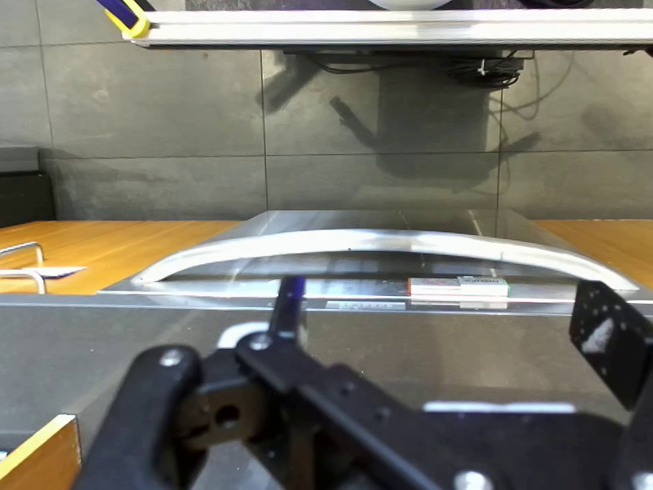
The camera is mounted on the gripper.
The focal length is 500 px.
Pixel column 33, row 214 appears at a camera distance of 1367 mm.
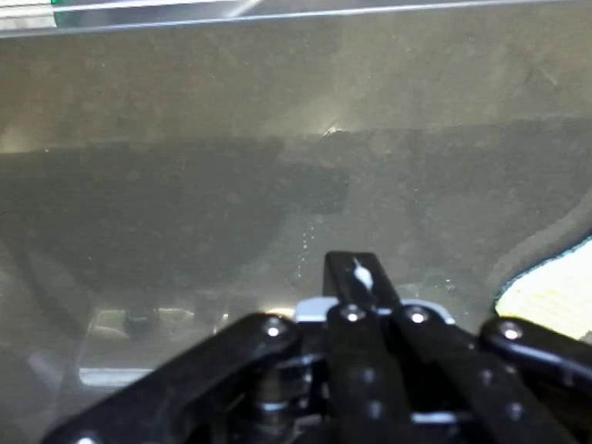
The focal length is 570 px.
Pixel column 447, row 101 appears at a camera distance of 329 mm.
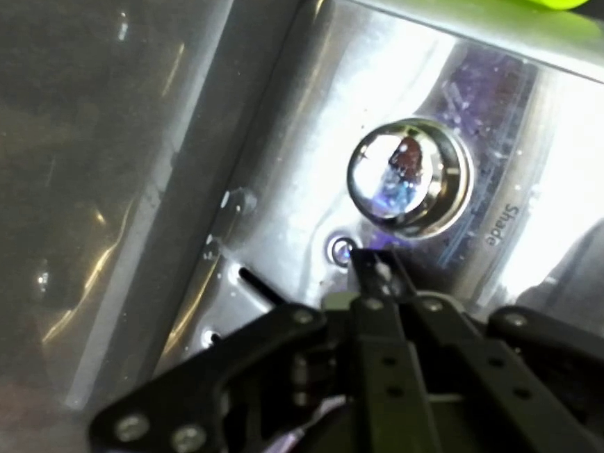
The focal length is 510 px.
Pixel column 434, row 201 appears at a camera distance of 157 mm.
